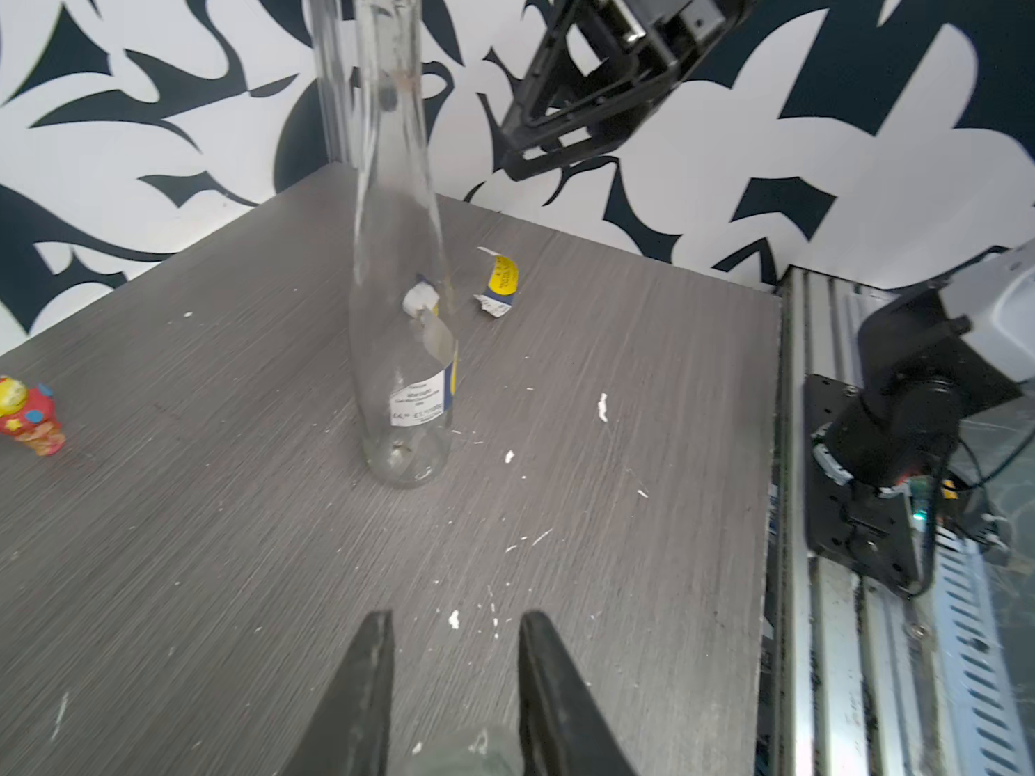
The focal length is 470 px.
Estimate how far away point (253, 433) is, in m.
0.420
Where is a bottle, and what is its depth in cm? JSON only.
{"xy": [401, 300], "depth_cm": 27.5}
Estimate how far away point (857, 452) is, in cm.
37.7
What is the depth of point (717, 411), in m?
0.463
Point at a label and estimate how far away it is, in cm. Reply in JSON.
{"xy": [420, 401], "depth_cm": 31.5}
